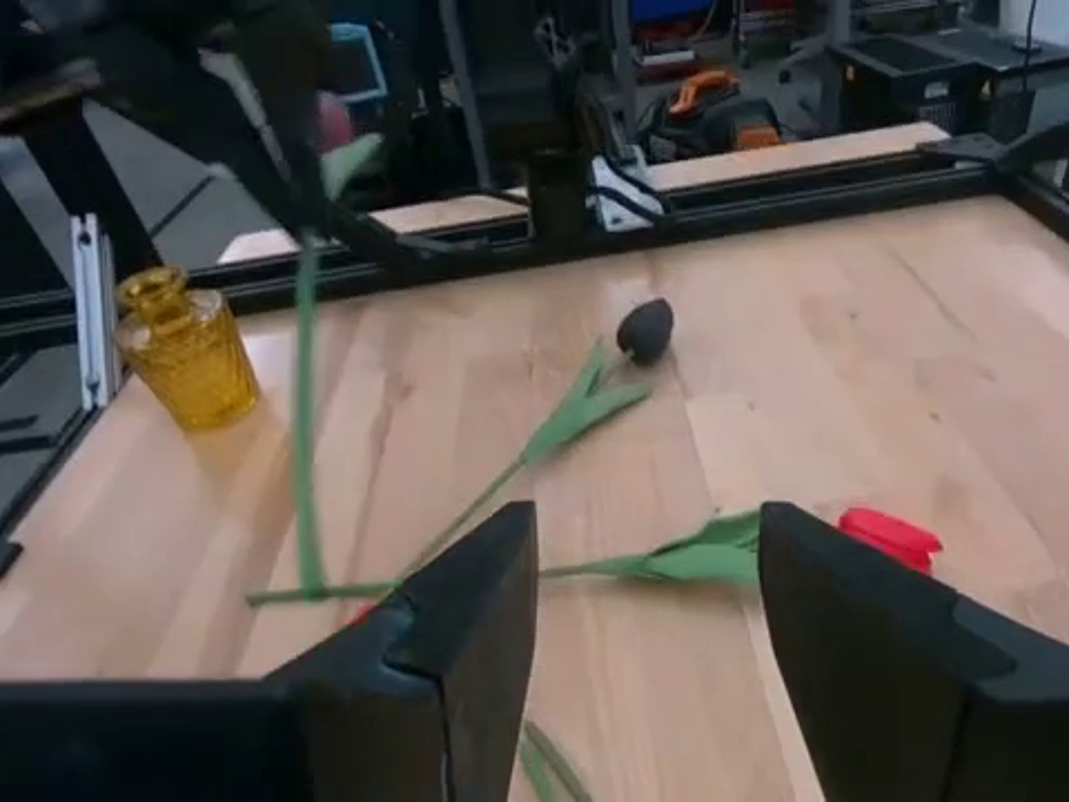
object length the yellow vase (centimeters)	11.1
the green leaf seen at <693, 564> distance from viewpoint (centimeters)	32.7
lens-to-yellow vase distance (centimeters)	46.0
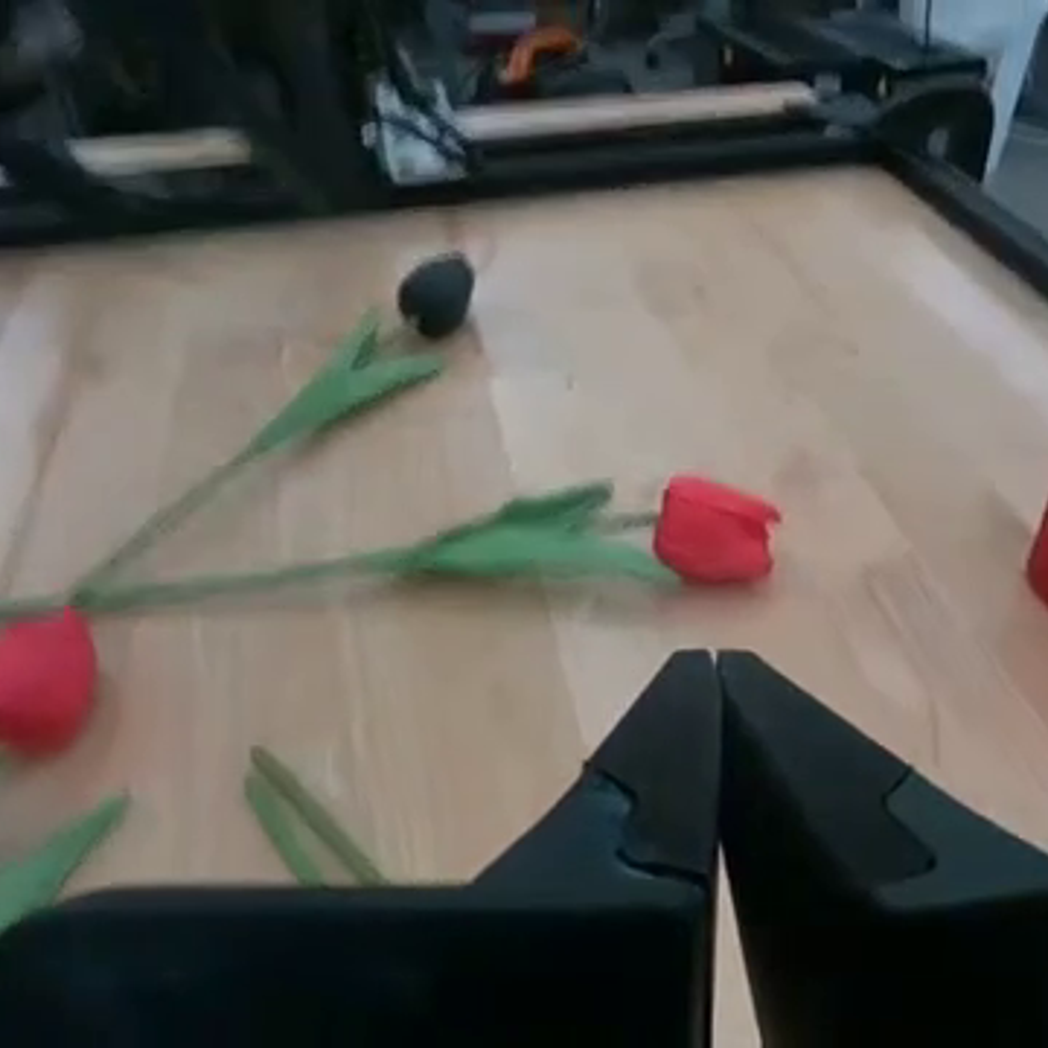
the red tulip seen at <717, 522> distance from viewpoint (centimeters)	32.9
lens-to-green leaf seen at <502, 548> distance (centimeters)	33.3
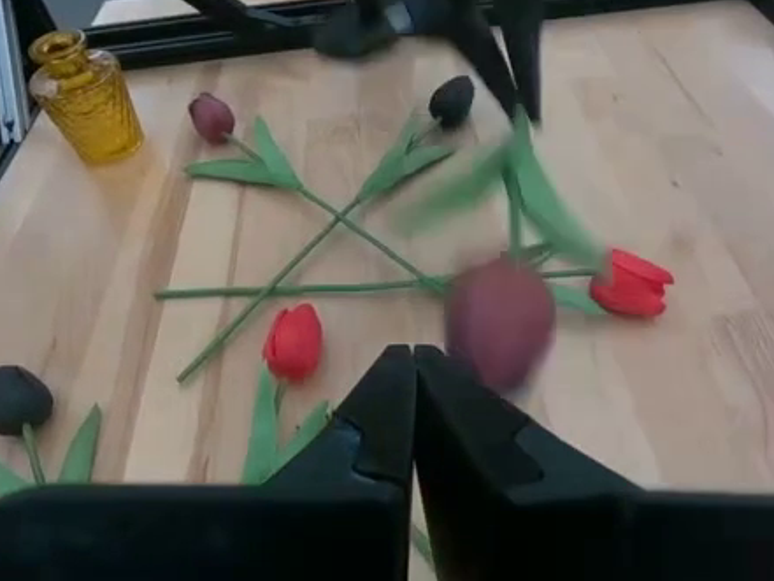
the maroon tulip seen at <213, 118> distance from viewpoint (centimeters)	48.4
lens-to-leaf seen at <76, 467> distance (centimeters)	31.2
